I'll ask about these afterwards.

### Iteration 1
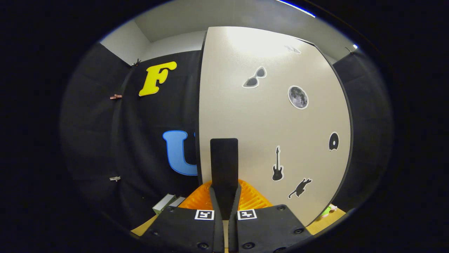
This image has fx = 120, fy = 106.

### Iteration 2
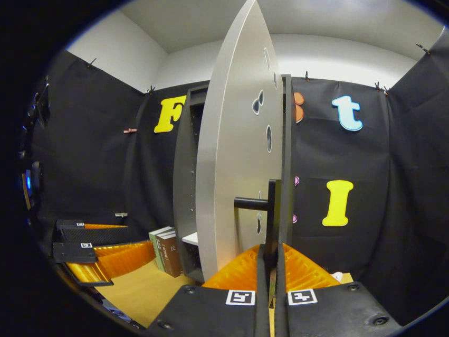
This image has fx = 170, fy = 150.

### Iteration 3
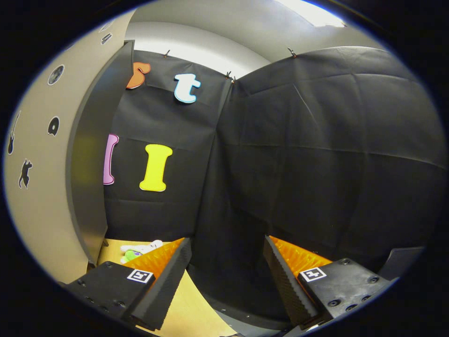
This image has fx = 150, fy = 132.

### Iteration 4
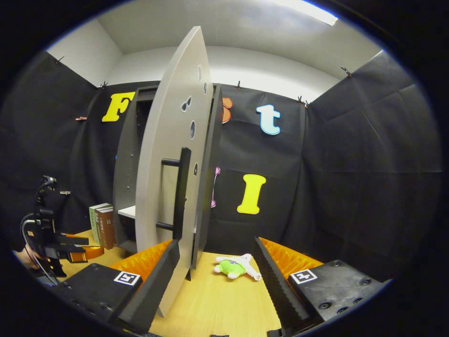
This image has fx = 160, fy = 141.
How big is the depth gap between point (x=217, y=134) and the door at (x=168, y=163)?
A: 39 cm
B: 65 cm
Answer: A
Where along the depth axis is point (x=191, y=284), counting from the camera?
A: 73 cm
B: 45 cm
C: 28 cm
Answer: B
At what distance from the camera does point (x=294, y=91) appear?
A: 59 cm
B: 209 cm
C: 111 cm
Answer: C
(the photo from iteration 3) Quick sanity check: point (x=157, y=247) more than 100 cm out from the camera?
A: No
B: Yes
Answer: A
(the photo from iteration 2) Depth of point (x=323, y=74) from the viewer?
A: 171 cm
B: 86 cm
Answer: B
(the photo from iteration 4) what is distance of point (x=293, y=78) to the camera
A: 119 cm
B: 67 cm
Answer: A
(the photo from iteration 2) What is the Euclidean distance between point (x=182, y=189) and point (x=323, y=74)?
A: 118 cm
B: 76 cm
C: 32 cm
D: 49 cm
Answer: A
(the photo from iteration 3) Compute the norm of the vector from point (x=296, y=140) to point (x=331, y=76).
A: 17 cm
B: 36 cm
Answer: B
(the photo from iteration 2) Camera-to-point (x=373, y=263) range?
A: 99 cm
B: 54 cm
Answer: B
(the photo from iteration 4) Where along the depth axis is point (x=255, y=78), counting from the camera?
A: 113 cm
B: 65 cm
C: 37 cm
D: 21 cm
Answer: A
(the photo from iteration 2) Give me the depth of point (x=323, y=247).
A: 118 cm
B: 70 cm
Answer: B
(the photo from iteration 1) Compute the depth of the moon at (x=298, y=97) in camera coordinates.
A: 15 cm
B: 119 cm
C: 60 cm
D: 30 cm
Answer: A
